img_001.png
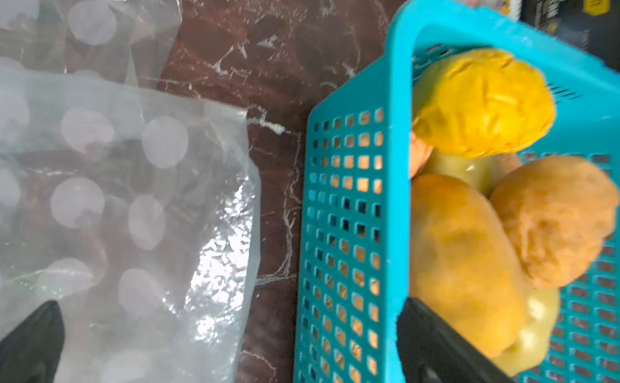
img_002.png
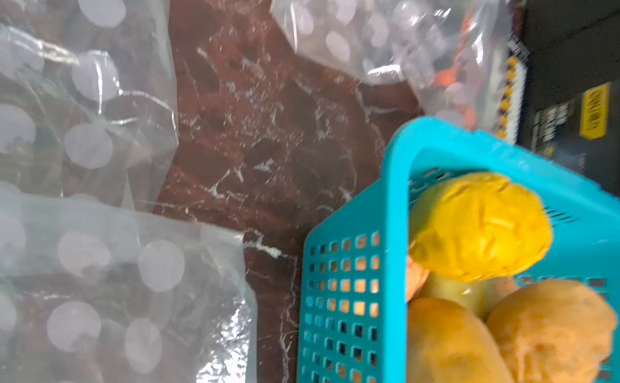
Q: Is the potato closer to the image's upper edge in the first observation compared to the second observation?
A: Yes.
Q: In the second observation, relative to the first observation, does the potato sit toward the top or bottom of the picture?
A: Bottom.
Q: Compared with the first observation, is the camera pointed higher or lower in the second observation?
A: Higher.
